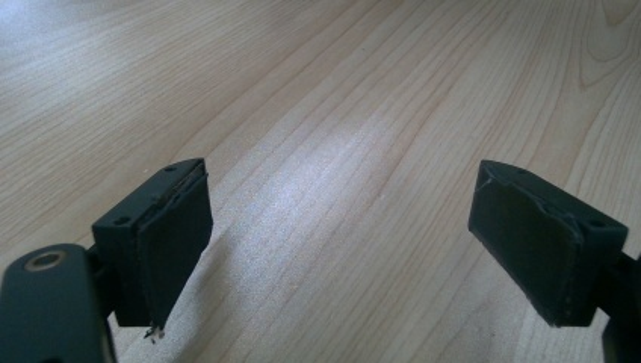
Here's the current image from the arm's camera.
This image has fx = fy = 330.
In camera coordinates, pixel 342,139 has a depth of 14.5 centimetres.
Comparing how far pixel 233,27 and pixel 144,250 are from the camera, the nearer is pixel 144,250.
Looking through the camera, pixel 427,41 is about 18.2 centimetres away.
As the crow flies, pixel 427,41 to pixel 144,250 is 17.6 centimetres.
